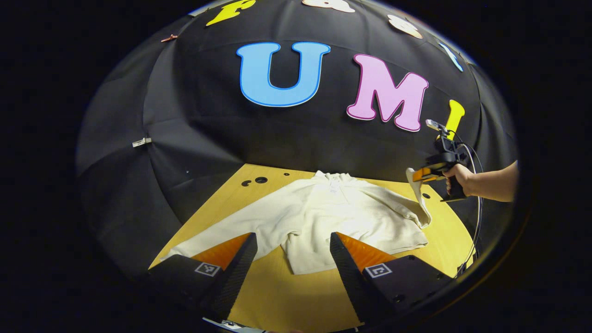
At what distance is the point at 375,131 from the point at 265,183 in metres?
0.540

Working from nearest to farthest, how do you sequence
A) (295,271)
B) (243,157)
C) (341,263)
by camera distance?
(341,263), (295,271), (243,157)

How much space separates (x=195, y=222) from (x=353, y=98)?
0.747 meters

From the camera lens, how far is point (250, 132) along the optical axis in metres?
0.598

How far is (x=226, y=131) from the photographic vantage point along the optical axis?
0.592 m

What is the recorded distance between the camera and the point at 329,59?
371 millimetres

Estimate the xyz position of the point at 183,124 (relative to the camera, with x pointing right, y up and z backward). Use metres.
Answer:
(-0.520, 0.238, -0.513)

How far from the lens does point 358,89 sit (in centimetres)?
43.1

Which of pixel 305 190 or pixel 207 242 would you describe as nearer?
pixel 207 242

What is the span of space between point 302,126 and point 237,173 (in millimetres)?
409

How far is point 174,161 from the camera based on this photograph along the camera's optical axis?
52.6 cm

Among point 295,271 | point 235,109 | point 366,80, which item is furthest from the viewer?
point 235,109

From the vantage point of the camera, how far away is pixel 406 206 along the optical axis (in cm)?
48.9

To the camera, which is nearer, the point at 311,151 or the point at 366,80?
the point at 366,80

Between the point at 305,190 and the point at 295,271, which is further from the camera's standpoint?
the point at 305,190

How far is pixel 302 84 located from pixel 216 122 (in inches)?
15.92

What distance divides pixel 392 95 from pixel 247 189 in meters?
0.738

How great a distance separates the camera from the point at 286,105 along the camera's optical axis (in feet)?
1.620

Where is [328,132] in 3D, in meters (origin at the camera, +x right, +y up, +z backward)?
(0.135, 0.169, -0.572)

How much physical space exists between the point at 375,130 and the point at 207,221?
744 millimetres

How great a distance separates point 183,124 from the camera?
51.3 cm

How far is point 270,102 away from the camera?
485mm

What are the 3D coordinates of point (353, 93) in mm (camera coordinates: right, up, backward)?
(215, 318, -448)
